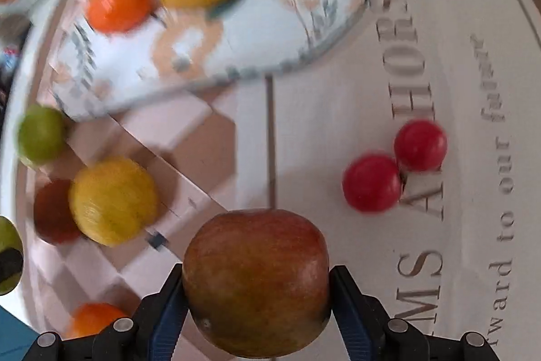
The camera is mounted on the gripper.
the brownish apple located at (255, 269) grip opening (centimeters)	5.1
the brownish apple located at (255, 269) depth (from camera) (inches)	3.4
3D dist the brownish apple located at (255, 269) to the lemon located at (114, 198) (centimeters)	10.5
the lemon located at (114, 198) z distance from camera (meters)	0.147
